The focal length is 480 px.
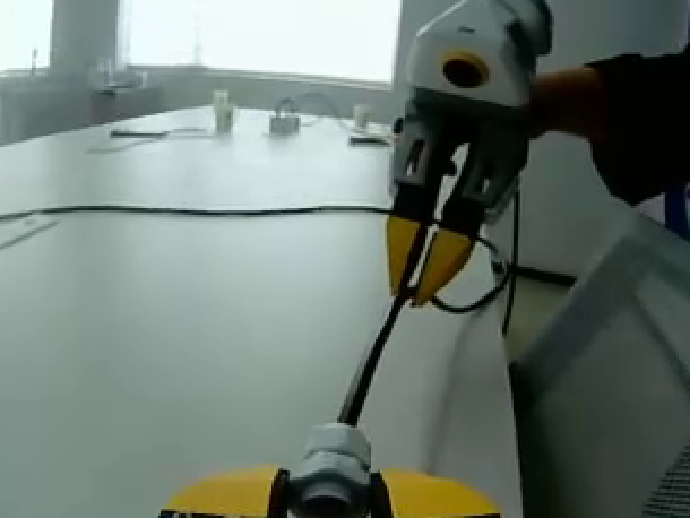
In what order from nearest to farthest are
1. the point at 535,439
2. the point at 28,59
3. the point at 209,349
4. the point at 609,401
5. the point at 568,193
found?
the point at 609,401 → the point at 535,439 → the point at 209,349 → the point at 568,193 → the point at 28,59

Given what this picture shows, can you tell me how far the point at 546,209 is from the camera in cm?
231.6

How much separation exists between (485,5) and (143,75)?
2877 mm

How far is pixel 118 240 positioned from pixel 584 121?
52.3cm

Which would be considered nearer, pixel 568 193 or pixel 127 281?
pixel 127 281

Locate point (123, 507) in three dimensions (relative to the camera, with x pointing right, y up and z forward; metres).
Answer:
(-0.119, -0.135, 0.214)

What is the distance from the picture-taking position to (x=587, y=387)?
0.309 metres

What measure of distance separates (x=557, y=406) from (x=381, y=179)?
2.435 feet

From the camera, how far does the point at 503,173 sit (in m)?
0.278

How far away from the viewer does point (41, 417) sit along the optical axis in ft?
0.850

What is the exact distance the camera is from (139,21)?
250.8cm

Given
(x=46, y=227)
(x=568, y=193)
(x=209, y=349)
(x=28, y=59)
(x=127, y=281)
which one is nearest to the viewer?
(x=209, y=349)

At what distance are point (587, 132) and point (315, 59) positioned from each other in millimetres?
2267

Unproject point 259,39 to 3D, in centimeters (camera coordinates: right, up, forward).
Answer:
(-46.4, 120.5, 240.4)

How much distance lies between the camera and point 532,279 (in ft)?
8.129

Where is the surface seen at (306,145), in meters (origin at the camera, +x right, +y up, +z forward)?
(-0.106, 0.314, 1.302)

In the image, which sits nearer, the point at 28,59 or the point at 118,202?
the point at 118,202

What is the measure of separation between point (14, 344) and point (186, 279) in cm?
19.7

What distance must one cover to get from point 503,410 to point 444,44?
0.849 feet

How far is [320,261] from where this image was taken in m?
0.564

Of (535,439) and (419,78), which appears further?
(535,439)

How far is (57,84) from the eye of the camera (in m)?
2.580

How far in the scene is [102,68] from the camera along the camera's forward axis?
256.6cm
